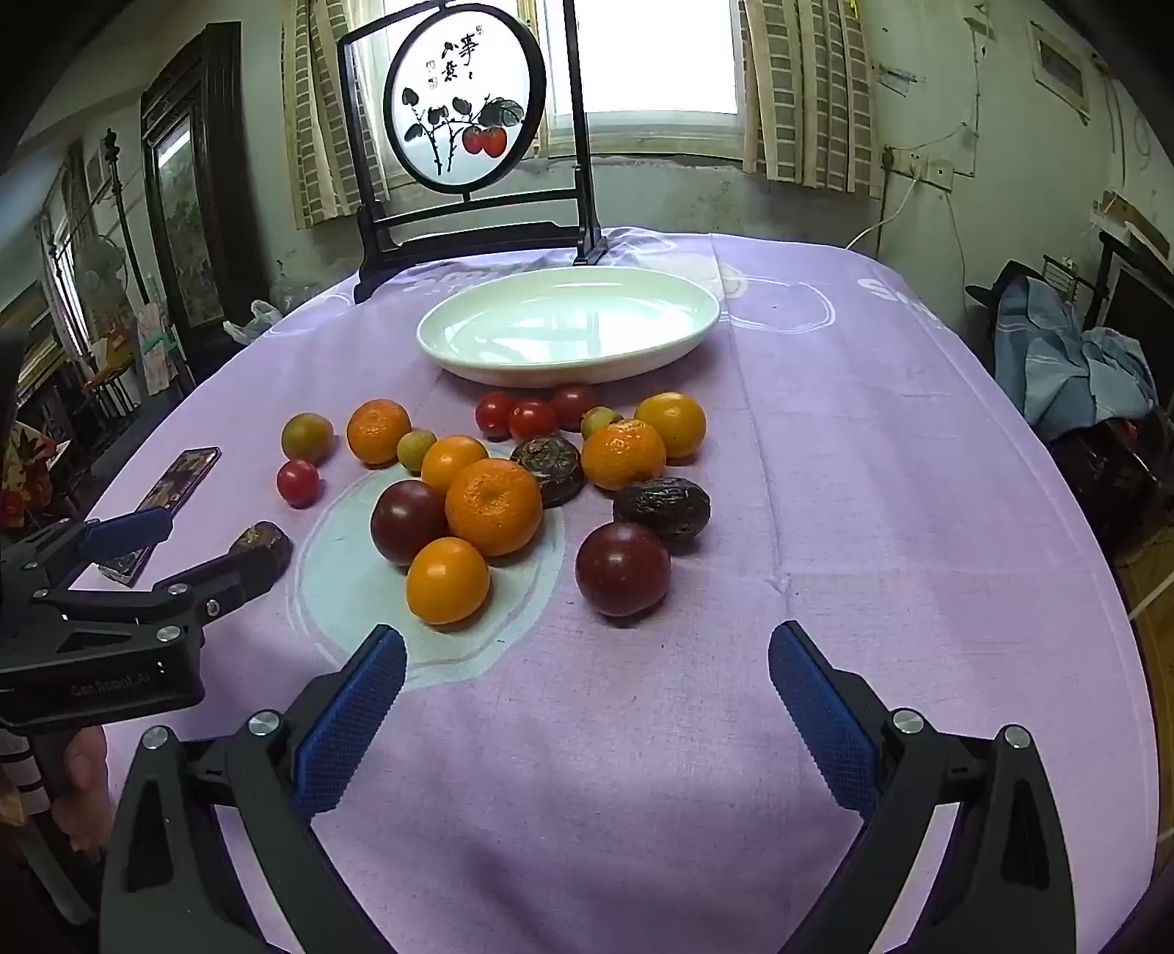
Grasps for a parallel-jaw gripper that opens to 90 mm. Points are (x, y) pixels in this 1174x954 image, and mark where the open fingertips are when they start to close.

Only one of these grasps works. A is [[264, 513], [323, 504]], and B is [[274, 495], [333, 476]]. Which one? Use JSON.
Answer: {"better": "B", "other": "slips"}

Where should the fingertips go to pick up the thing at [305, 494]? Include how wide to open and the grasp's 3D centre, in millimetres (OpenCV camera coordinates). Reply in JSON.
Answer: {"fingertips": [[272, 511], [332, 467]], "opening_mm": 52, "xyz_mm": [-188, -7, 253]}

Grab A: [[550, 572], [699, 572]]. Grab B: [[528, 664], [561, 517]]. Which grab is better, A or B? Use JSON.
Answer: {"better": "A", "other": "misses"}

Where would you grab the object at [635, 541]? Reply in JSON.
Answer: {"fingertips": [[553, 586], [693, 579]]}

